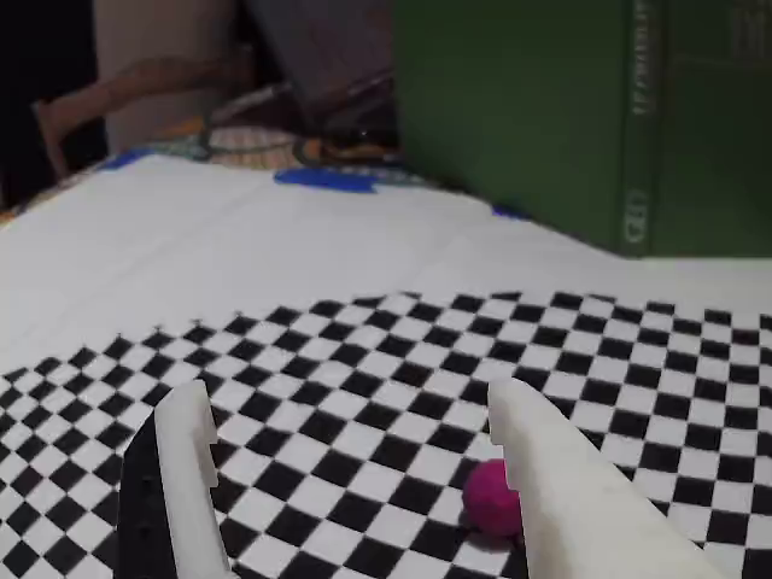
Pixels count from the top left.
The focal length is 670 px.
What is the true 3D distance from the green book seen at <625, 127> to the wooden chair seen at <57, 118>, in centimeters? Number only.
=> 81.2
